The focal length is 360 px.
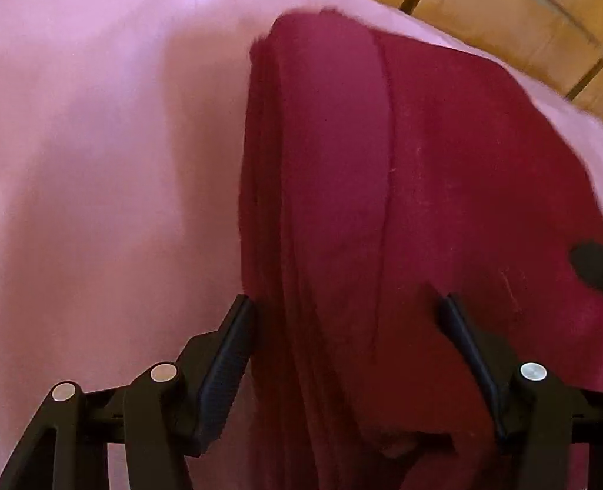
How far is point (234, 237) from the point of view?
158 millimetres

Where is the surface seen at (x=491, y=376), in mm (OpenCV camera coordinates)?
(42, 32, 71)

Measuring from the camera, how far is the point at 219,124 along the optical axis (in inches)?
7.35

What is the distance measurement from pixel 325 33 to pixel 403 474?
0.175 metres

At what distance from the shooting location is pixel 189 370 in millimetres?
82

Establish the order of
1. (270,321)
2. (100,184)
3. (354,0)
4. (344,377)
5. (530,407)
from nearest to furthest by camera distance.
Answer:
(530,407)
(344,377)
(270,321)
(100,184)
(354,0)

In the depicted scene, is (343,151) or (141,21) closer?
(343,151)

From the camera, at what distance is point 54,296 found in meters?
0.114

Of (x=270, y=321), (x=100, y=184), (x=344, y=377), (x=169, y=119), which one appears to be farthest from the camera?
(x=169, y=119)

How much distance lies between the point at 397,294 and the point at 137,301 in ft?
0.314

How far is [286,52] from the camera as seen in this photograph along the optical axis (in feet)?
0.444

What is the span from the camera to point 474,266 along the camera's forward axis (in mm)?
134

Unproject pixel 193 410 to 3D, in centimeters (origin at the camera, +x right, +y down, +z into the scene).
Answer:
(-2.5, 3.7, 7.1)

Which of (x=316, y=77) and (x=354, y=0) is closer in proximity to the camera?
(x=316, y=77)

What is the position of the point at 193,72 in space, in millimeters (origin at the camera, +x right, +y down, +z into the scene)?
(-70, -104, 199)

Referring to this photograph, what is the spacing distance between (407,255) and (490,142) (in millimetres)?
97

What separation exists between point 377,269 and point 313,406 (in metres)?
0.047

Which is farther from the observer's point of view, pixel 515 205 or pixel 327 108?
pixel 515 205

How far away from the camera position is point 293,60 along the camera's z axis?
0.435 ft

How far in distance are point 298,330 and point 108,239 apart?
0.088 metres

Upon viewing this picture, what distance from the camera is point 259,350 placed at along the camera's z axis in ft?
0.396

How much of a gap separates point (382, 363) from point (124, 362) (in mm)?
89

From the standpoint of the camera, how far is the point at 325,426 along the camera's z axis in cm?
9.6
